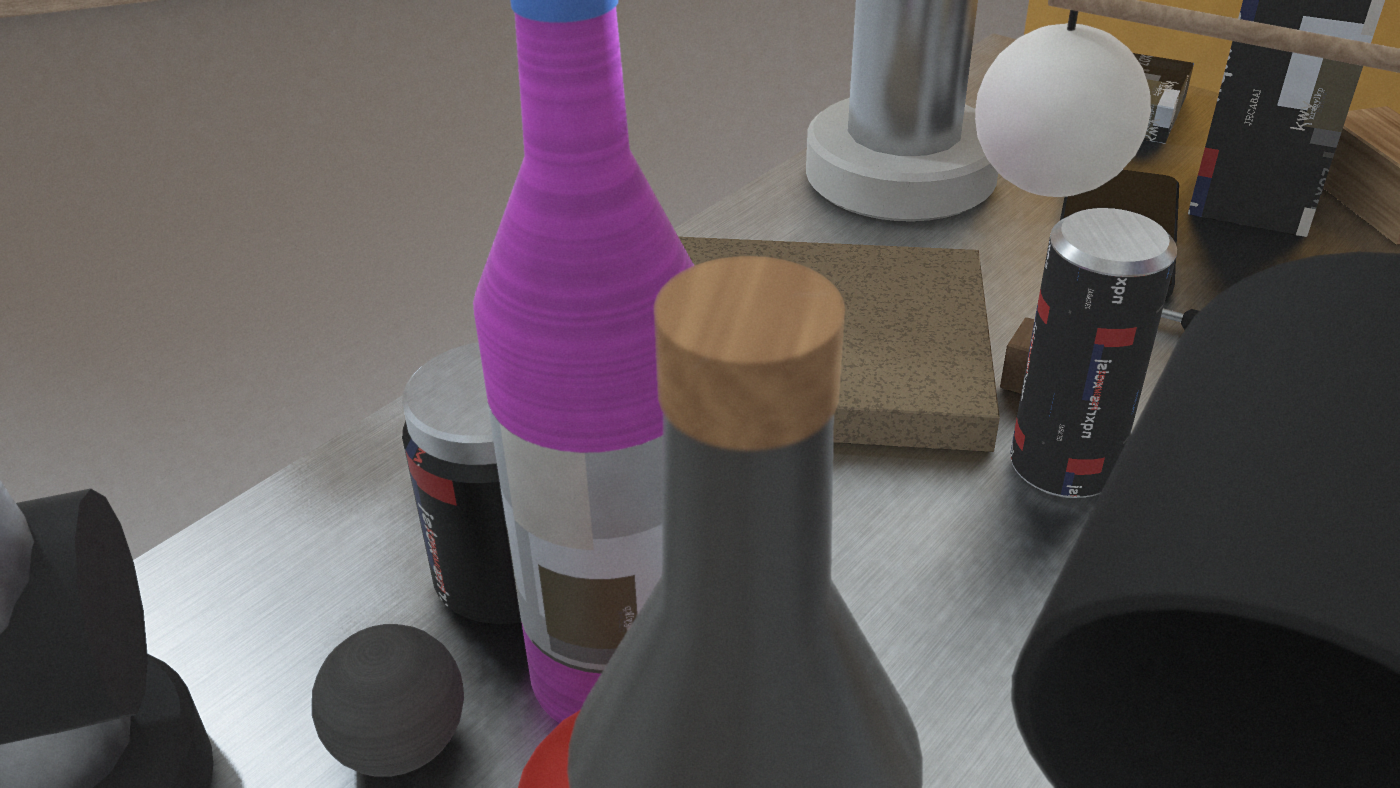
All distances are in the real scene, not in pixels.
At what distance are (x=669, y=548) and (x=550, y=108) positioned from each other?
0.175 meters

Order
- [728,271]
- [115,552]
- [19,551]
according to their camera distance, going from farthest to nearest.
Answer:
[115,552] → [19,551] → [728,271]

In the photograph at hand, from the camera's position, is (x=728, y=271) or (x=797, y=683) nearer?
(x=728, y=271)

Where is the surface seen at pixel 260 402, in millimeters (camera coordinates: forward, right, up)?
(1678, -596, -12)

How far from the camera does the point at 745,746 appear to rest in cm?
22.7

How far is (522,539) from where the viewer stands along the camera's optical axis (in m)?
0.441

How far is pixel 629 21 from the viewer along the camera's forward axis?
274.0 centimetres

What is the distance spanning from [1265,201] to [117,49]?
8.362 feet

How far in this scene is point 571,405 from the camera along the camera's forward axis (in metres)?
0.388

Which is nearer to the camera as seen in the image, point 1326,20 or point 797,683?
point 797,683

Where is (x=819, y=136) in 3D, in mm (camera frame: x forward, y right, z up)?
(830, 80, 173)

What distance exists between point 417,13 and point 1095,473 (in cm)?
252.8

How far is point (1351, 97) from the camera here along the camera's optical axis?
0.727 metres

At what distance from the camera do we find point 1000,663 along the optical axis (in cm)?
51.9

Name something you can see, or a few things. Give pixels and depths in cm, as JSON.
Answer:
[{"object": "ball", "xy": [1062, 110], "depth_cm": 39.0}]

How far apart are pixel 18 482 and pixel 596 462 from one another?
142.1 centimetres

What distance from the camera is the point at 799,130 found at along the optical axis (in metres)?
2.302

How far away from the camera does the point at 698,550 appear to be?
8.31 inches
